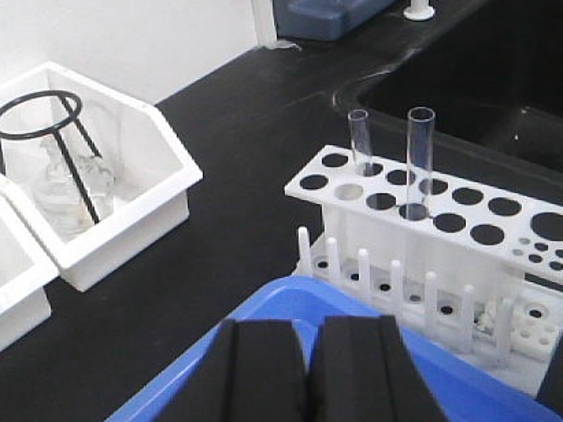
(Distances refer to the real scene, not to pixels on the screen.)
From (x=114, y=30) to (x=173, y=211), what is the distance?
10.31 inches

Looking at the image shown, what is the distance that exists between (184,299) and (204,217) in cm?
11.1

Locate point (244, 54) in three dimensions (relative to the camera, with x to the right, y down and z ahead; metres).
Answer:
(-0.052, -0.222, 0.946)

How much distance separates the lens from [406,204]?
0.504m

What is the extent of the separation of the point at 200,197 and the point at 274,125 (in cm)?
14.9

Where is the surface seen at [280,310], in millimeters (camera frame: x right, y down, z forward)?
(-1, 79, 538)

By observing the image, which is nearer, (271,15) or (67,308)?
(67,308)

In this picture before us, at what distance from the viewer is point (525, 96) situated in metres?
1.157

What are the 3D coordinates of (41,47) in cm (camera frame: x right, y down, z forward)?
(-25.5, -17.5, 72.8)

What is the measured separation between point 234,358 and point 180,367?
397 mm

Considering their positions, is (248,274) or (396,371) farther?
(248,274)

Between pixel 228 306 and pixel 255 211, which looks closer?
pixel 228 306

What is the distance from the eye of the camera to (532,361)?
486 mm

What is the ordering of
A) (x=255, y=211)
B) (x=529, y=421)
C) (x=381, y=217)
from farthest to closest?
(x=255, y=211)
(x=381, y=217)
(x=529, y=421)

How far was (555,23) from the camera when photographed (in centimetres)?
106.4

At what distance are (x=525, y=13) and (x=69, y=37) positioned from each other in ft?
2.344

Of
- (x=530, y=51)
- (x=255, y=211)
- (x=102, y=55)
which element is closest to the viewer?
(x=255, y=211)

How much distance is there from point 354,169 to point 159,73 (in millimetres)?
400

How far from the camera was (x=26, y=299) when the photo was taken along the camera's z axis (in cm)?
56.0

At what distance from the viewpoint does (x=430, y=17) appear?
958 millimetres

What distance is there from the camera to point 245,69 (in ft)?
2.981

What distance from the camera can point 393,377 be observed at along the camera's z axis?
0.332 ft

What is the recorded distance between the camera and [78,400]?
1.710ft
